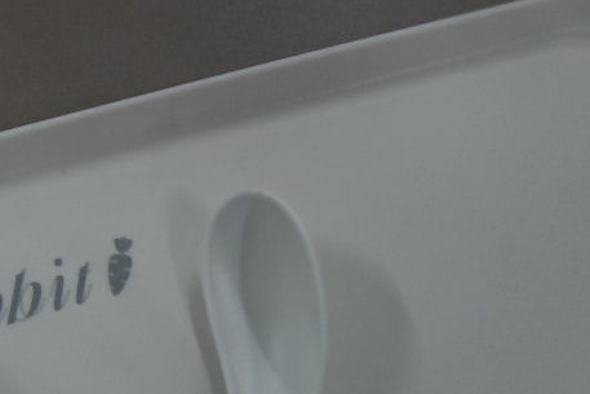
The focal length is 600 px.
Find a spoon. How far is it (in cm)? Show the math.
Position in the image: (261, 275)
Edges: (223, 376), (324, 364)
Apparent size = √((324 - 223)² + (376 - 364)²) = 102 px
Actual size ≈ 2.8 cm
Distance = focal length × actual size / apparent size = 600 × 2.8 / 102 = 16.5 cm
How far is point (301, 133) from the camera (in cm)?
18.9
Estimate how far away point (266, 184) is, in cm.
18.3
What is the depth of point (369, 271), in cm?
17.8
